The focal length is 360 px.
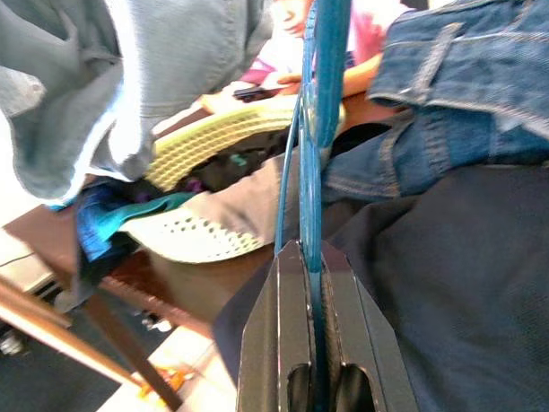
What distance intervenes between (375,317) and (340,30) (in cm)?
5.8

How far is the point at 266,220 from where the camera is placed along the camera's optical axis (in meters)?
0.299

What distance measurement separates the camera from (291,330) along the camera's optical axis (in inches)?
2.78

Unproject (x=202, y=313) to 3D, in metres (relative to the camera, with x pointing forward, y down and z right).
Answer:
(0.314, 0.093, -0.063)

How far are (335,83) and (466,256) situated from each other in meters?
0.159

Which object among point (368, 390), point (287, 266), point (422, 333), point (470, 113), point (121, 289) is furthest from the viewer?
point (121, 289)

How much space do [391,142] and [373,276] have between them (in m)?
0.122

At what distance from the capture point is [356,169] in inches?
12.37

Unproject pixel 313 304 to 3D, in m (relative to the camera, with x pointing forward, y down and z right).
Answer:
(0.083, 0.023, 0.009)

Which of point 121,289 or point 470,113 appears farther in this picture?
point 121,289

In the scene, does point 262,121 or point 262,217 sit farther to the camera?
point 262,121

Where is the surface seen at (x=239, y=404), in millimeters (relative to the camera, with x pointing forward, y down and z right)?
(62, 34, -6)

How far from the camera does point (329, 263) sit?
87mm

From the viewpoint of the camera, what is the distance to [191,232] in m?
0.301

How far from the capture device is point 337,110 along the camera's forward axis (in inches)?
3.03

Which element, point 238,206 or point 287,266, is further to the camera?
point 238,206

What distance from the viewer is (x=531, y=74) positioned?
0.204 m

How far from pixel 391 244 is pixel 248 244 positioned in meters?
0.135

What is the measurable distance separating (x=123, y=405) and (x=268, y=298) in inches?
43.61

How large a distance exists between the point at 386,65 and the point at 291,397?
280mm

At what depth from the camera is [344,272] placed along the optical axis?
8.4cm

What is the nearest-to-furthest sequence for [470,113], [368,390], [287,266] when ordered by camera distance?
[368,390]
[287,266]
[470,113]

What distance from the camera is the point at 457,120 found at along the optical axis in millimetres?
254
